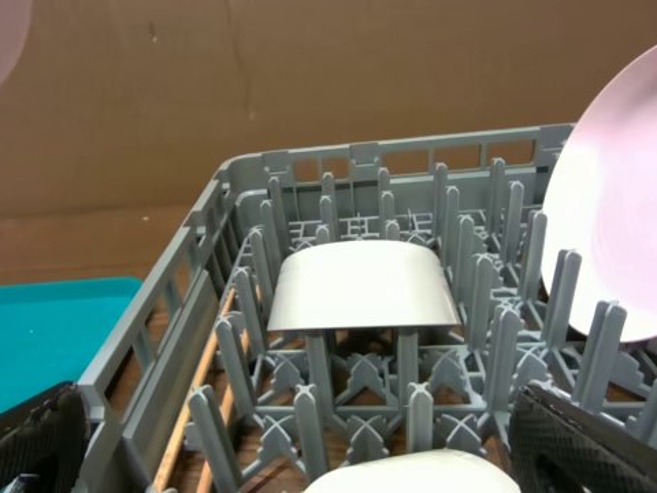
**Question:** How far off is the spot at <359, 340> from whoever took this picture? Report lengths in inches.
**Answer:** ~13.0 in

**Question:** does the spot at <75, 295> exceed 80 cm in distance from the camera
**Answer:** no

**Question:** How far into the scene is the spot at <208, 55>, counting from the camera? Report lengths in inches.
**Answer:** ~21.1 in

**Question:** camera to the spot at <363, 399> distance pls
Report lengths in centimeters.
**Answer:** ~30.2 cm

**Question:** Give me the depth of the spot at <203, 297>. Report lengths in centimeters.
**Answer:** ~35.4 cm

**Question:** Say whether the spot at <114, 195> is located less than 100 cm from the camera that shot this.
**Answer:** yes

